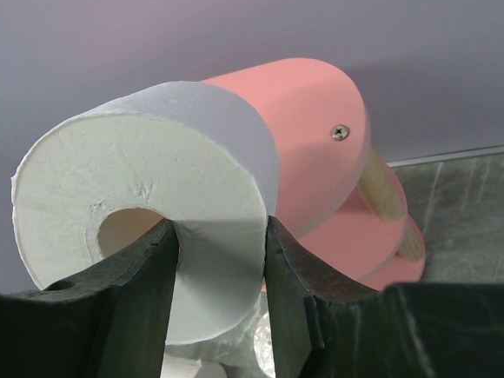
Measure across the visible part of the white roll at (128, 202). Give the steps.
True size ≈ 9.9 cm
Opposite edges: (12, 182), (265, 227)
Size in pixels = sqrt((265 - 12)^2 + (227 - 182)^2) = 257 px
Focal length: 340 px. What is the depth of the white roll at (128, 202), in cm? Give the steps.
Distance = focal length * true size / size in pixels = 340 * 9.9 / 257 = 13.1 cm
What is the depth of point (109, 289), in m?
0.070
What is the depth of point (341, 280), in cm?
7.9
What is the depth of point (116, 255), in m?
0.097
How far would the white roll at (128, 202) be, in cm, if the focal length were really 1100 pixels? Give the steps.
Distance = focal length * true size / size in pixels = 1100 * 9.9 / 257 = 42.4 cm
